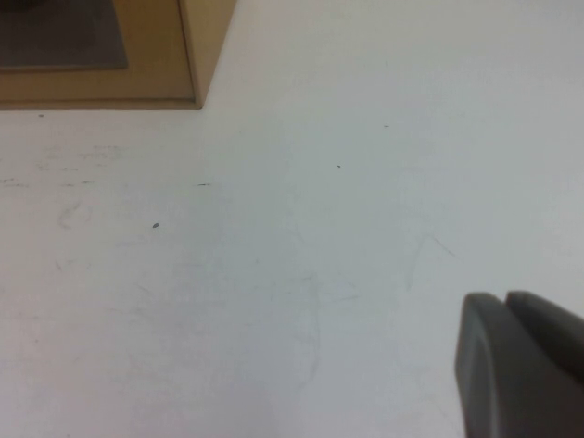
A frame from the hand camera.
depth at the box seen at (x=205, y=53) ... 45.1 centimetres
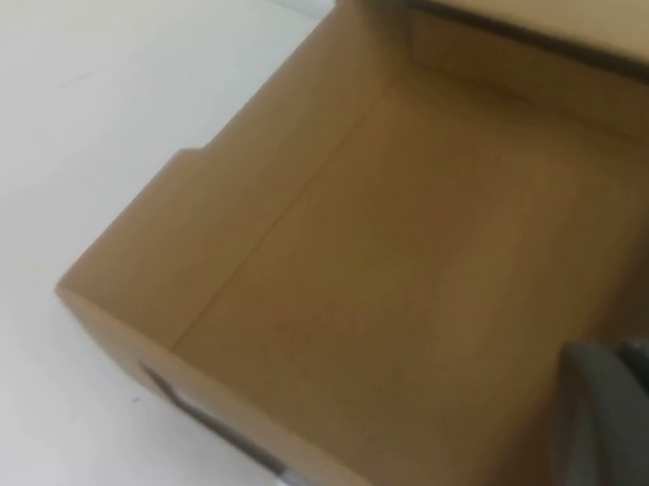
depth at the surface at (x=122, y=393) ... 56.9 centimetres
